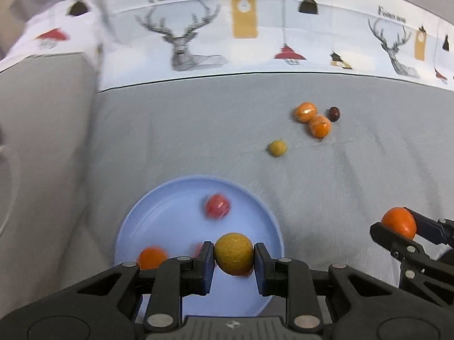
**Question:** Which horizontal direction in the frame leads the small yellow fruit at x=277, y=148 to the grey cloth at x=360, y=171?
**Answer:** Right.

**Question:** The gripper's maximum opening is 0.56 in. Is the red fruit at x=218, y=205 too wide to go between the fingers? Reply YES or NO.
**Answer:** YES.

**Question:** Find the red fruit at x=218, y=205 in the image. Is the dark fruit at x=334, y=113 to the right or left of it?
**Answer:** Right.

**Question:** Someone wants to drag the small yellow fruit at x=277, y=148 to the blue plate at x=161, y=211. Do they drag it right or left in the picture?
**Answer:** Left.

